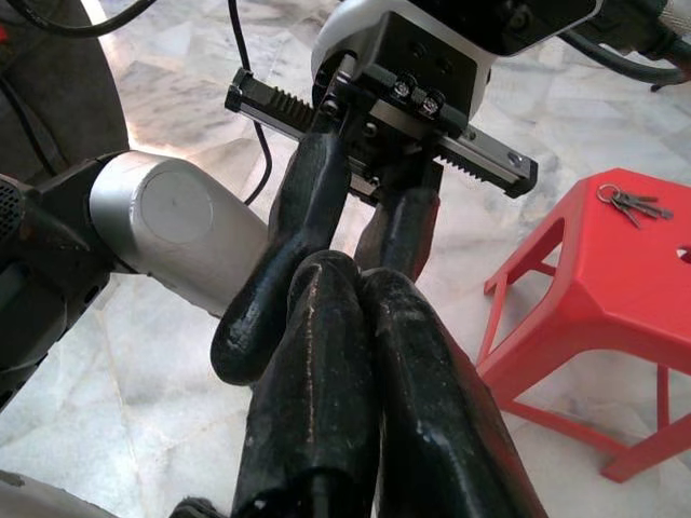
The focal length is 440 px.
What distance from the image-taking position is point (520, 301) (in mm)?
913

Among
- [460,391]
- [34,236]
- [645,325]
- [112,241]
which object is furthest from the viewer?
[645,325]

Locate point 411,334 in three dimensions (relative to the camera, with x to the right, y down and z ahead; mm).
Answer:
(10, 12, 65)

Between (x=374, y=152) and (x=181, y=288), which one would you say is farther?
(x=181, y=288)

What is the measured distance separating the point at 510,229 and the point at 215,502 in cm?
82.7

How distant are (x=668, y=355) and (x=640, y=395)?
17.05 inches

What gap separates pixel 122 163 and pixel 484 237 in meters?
0.86

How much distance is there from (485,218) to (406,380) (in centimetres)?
102.5

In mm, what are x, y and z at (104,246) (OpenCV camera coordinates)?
(-155, -6, 281)

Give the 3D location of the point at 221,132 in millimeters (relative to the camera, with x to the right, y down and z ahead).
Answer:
(-343, -353, 1230)

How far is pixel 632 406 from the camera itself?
2.782 feet

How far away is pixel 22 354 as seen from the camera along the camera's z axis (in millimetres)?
235

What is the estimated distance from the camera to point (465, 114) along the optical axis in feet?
0.44

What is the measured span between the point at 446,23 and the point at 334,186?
2.60 inches

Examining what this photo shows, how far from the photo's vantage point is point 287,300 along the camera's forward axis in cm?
10.1

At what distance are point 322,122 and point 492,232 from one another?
0.94m

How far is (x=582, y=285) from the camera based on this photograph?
1.718 feet

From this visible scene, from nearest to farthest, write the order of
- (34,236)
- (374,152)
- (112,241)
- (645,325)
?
(374,152)
(34,236)
(112,241)
(645,325)

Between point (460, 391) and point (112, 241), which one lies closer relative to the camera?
point (460, 391)

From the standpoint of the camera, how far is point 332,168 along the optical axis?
124mm

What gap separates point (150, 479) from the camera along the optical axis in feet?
2.58

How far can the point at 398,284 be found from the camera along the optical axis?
0.08 meters
